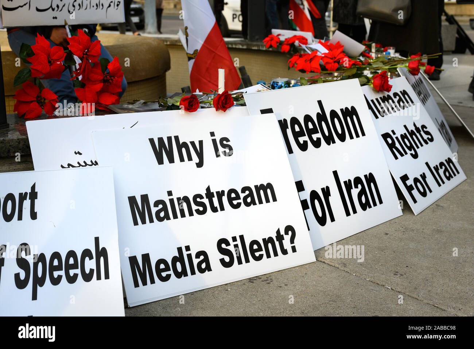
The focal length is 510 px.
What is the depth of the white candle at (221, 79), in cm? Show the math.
Opposite edges: (221, 68), (221, 93)
Real span ≈ 15.3 cm
Apparent span = 93 - 68 = 25 px
Distance from the camera = focal length × real span / apparent span = 510 × 15.3 / 25 = 312.1 cm
